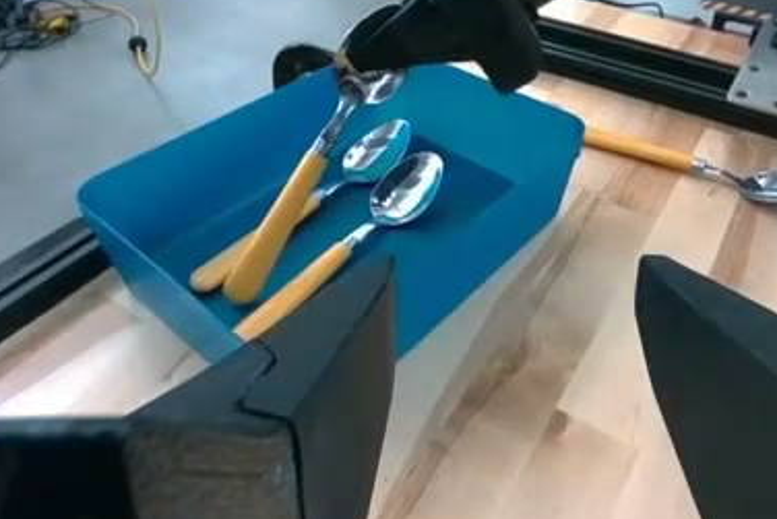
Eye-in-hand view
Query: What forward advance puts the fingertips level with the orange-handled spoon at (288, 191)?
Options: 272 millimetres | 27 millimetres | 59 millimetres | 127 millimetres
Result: 272 millimetres
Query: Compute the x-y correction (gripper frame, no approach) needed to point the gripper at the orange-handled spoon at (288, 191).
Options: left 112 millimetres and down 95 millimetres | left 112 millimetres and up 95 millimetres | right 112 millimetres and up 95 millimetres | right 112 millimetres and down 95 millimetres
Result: left 112 millimetres and down 95 millimetres
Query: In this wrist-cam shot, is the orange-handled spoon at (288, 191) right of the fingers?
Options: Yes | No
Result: No
